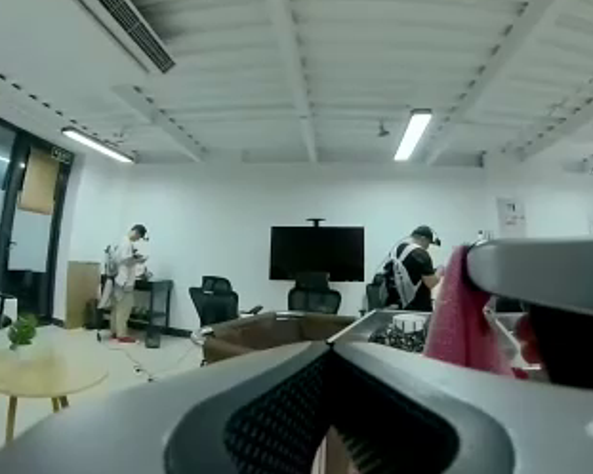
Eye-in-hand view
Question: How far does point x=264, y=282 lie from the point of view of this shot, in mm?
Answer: 3750 mm

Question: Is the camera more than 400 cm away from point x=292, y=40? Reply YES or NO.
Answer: NO

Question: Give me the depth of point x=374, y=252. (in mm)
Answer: 3682 mm

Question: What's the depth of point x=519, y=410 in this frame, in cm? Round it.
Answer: 6 cm

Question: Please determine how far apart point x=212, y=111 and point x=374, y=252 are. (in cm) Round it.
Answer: 262 cm

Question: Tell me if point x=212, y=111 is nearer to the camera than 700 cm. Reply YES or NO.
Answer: YES

